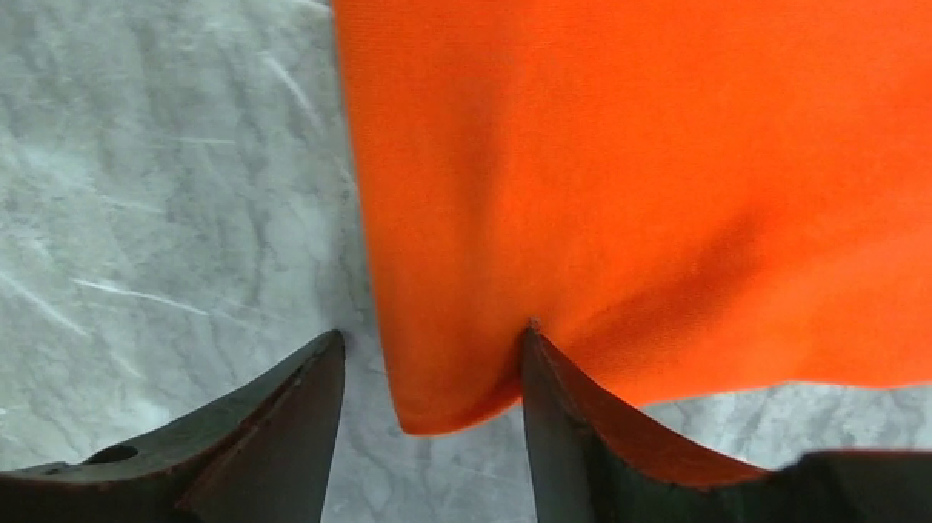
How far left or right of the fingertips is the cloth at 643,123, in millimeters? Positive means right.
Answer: 45
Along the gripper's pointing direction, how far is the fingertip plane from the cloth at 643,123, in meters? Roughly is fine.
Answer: 0.02
